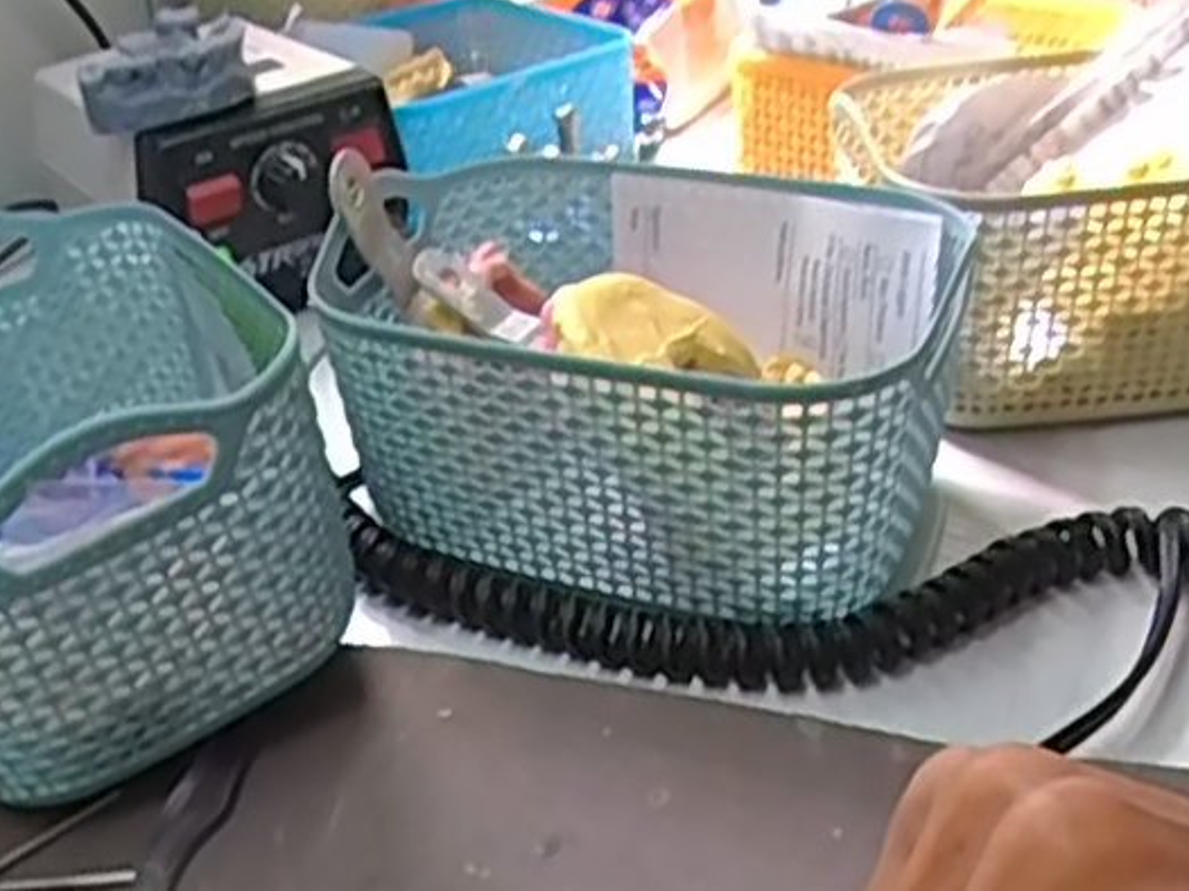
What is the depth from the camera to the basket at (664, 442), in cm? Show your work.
Opposite edges: (308, 288), (970, 288)
True size across the view ≈ 18.8 cm
Apparent size = 970 - 308 = 662 px
Focal length ≈ 1460 px
Depth = focal length · true size / apparent size = 1460 · 18.8 / 662 = 41.5 cm
